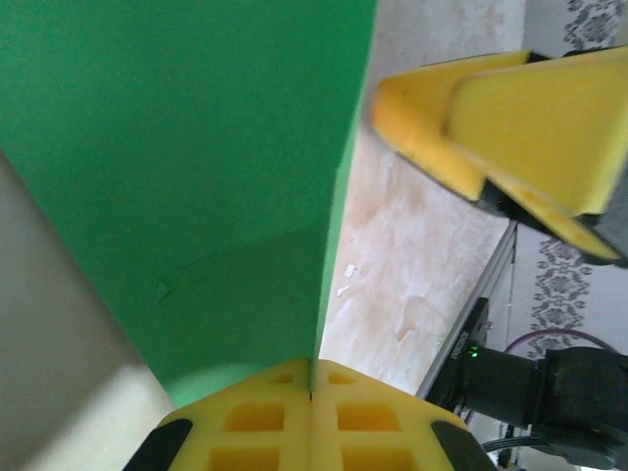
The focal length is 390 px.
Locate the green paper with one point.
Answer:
[195,167]

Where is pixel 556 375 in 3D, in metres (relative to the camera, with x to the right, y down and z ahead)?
(0.207, 0.113, 0.317)

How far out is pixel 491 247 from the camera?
0.457m

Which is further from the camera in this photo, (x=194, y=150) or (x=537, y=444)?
(x=537, y=444)

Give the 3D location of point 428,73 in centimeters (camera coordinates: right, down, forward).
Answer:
(4.2, -5.8, 13.3)

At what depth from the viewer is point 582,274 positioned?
573 mm

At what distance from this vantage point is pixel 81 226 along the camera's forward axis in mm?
80

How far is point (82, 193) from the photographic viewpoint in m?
0.077

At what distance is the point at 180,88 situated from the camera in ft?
0.239

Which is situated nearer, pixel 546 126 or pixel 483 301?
pixel 546 126

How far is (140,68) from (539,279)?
678 millimetres

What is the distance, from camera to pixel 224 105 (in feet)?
0.241

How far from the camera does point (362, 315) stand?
0.200m

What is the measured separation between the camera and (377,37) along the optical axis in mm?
173

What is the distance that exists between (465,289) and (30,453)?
37.0cm

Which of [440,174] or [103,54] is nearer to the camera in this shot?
[103,54]

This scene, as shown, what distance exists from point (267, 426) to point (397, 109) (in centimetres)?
10.8

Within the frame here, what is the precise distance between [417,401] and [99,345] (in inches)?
2.81
